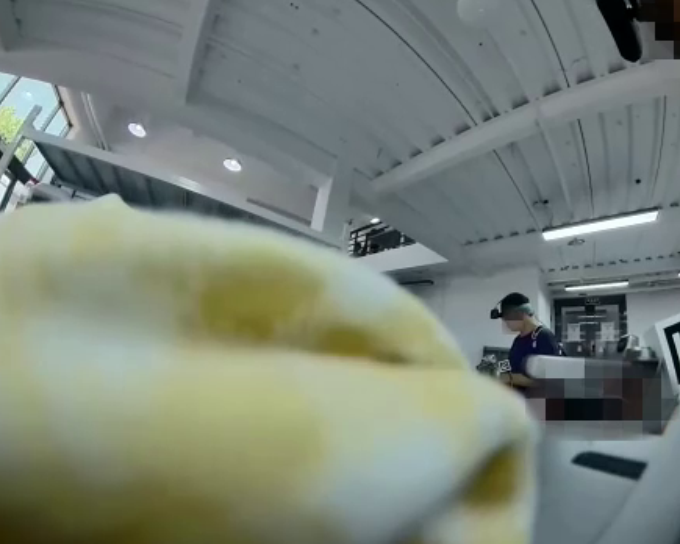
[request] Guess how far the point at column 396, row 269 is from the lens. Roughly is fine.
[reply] Approximately 4.5 metres
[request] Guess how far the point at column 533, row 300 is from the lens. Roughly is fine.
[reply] Approximately 3.3 metres
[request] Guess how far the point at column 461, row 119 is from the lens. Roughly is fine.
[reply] Approximately 1.5 metres
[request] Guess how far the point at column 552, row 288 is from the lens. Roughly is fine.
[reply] Approximately 3.9 metres
